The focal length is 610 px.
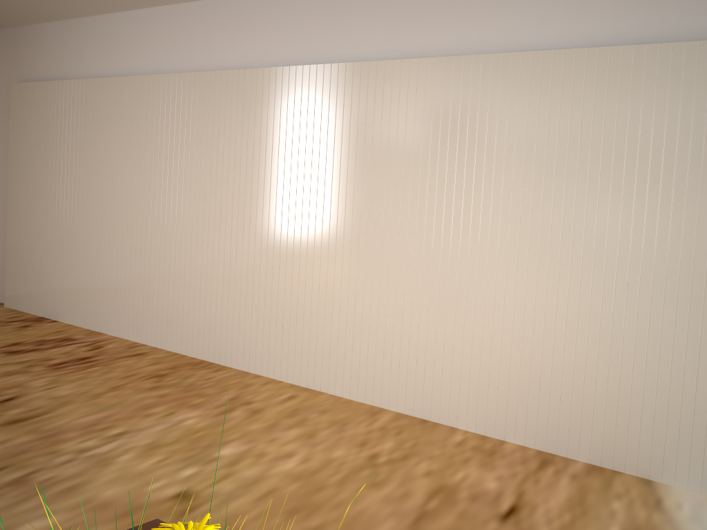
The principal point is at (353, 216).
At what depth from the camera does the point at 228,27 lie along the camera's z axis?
4077 mm

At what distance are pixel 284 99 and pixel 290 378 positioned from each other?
1.72 m

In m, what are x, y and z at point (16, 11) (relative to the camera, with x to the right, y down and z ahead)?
(-2.65, -1.61, 4.79)

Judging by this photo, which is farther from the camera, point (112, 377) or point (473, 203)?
point (112, 377)

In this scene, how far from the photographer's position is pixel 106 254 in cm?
465

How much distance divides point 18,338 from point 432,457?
321 cm

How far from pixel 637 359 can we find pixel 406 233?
128 centimetres

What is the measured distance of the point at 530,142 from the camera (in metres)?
2.99

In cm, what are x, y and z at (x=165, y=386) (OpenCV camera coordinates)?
(-111, 100, 360)

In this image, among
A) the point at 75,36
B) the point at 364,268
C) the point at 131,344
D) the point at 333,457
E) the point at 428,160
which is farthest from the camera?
the point at 75,36

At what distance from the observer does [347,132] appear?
353cm

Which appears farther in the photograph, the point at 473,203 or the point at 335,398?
the point at 335,398

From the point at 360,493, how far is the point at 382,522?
22 cm

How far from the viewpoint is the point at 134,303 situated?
4489mm

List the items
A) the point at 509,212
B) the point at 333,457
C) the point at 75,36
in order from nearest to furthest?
the point at 333,457
the point at 509,212
the point at 75,36

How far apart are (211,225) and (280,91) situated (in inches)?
40.2

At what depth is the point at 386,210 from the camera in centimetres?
341

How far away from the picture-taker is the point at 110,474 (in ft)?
8.24

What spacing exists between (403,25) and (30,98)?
11.3ft

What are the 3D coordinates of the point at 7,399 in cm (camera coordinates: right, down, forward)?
(-184, 98, 326)

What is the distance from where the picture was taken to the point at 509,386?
307cm

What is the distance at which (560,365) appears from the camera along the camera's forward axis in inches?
116

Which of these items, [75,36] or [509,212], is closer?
[509,212]
